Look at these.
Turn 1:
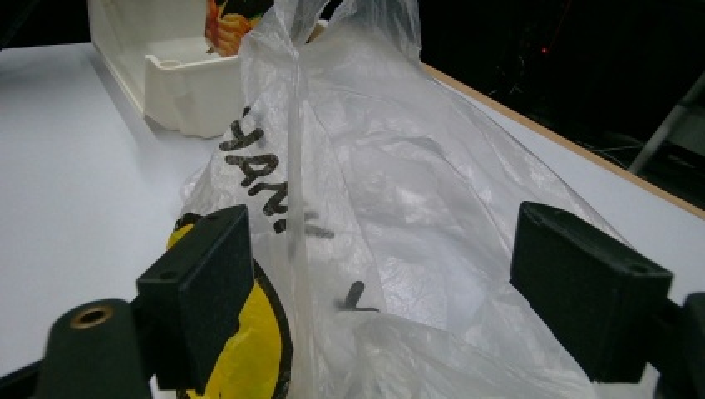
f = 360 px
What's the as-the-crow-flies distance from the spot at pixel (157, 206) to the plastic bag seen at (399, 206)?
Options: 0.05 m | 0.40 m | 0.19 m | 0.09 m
0.19 m
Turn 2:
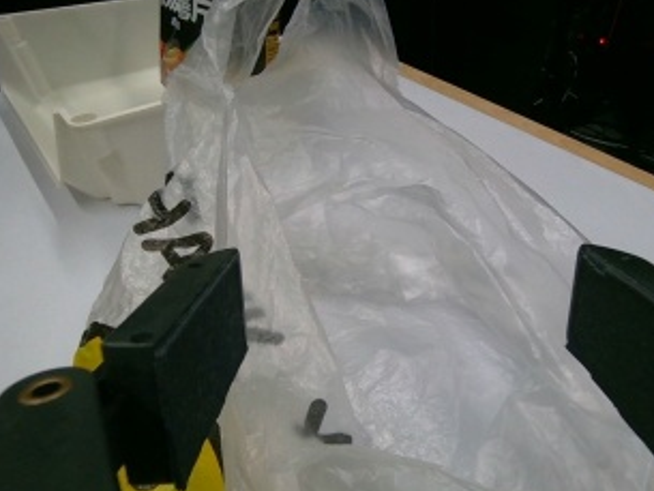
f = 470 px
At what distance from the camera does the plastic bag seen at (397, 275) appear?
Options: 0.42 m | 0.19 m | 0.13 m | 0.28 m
0.28 m
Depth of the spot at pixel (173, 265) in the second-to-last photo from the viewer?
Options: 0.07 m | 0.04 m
0.07 m
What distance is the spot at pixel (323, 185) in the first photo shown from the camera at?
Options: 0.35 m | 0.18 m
0.18 m
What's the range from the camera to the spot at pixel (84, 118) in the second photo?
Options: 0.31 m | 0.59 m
0.31 m
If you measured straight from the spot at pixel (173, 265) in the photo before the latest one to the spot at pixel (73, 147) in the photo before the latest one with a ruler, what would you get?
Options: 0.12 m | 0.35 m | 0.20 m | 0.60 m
0.35 m
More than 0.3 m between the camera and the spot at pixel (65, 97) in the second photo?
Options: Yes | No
Yes
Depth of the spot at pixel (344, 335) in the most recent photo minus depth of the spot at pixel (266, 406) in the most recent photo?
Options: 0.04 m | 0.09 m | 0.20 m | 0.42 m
0.09 m
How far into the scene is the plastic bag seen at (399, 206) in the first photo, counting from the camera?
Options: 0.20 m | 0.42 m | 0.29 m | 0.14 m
0.29 m
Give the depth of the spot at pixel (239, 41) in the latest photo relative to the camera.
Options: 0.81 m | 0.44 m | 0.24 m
0.24 m
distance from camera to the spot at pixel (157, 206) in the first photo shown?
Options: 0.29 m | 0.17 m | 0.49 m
0.29 m
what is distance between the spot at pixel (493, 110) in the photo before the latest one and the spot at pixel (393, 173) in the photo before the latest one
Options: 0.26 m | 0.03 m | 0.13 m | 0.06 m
0.26 m
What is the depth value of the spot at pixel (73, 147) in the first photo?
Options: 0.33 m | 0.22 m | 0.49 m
0.33 m
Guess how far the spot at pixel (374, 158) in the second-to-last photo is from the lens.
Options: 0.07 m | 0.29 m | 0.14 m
0.29 m
